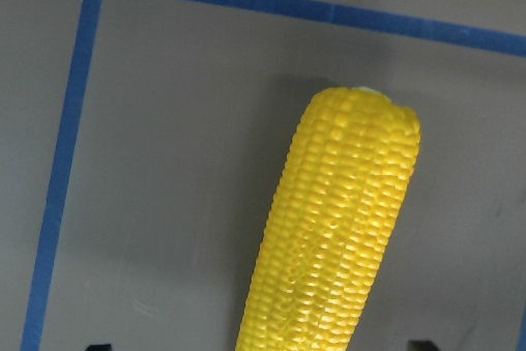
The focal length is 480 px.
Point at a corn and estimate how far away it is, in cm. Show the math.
Pixel: (352, 156)
Edge pixels: (261, 245), (372, 282)
Span in the image = sqrt((372 - 261)^2 + (282 - 245)^2) = 117 px
Actual span ≈ 4.8 cm
Depth = focal length * actual span / span in the image = 480 * 4.8 / 117 = 19.7 cm
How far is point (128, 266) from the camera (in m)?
0.238
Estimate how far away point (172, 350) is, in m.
0.237
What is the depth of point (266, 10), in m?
0.232
